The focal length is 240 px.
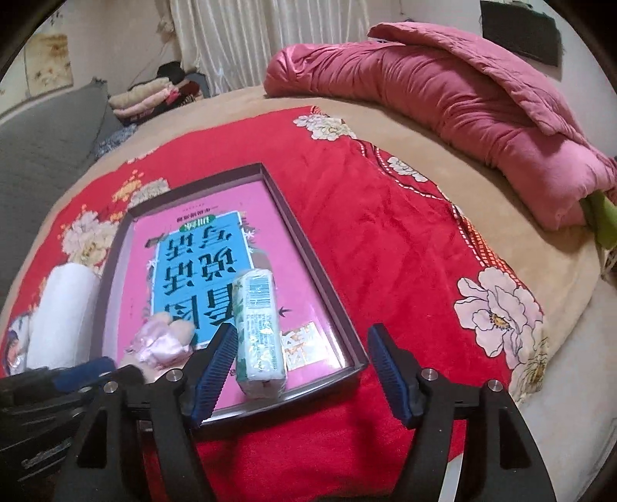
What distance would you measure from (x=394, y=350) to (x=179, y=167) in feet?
1.713

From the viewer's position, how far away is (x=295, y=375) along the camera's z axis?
15.7 centimetres

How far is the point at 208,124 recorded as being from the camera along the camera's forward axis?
0.669 metres

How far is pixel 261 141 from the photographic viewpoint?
0.457 metres

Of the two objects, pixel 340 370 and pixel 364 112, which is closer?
pixel 340 370

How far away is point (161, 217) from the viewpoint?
0.297 m

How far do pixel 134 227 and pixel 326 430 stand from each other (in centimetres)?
34.9

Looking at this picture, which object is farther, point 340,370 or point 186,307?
point 186,307

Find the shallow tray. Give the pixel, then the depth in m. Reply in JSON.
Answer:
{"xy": [328, 286], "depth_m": 0.174}

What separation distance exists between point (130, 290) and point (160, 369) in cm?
13.7

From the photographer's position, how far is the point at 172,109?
1.258 m

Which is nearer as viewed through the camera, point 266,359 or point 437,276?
point 266,359

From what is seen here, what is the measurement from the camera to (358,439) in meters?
0.119

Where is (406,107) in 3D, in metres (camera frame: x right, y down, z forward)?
(0.278, -0.426, 0.501)

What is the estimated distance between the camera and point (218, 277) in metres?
0.221

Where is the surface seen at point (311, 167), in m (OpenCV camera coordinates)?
(0.010, -0.151, 0.351)

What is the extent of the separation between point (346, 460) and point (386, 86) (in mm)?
794

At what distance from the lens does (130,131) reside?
1042 millimetres

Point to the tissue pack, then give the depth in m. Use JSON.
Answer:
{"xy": [259, 328], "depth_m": 0.129}
